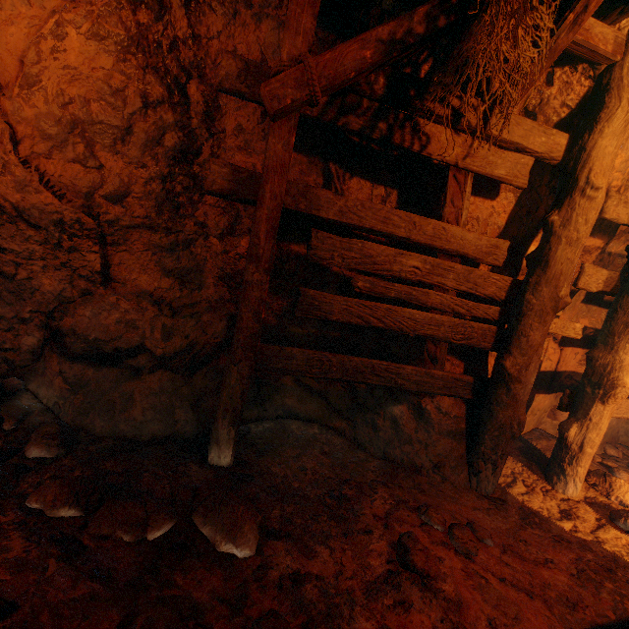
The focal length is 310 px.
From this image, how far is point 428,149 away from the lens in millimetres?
2559

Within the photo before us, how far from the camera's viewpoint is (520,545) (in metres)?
2.61

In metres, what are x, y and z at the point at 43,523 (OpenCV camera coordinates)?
(-1.54, 1.19, 1.79)

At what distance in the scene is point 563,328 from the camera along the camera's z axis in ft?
10.6

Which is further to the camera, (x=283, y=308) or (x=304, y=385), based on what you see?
(x=304, y=385)

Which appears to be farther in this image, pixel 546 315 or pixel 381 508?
pixel 546 315

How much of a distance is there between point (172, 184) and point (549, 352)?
185 inches

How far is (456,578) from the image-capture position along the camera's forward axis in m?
1.96

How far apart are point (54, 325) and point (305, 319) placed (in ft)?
7.55

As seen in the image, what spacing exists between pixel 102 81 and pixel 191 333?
208cm

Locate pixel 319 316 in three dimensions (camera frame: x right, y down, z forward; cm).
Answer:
(5, 2, 272)

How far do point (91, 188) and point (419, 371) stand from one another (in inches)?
126

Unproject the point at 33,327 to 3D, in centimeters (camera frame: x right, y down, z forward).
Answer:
(-255, 12, 286)

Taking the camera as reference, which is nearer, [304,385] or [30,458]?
[30,458]

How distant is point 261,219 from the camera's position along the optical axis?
2279 mm

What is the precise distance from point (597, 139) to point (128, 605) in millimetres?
4429

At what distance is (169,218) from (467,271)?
2692 millimetres

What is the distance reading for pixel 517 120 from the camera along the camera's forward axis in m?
2.64

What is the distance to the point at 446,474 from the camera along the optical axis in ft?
10.1

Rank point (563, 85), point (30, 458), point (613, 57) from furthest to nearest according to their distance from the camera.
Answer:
point (563, 85) > point (613, 57) > point (30, 458)

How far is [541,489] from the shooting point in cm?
340

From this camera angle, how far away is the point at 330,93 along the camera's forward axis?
2.16m

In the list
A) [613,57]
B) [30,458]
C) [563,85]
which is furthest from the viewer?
[563,85]
